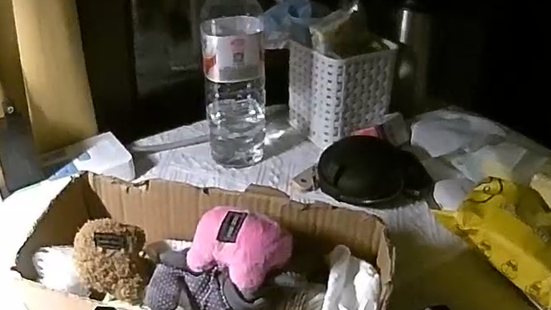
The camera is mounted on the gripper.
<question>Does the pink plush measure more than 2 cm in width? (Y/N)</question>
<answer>Y</answer>
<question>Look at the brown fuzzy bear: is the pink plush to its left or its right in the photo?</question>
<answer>right</answer>
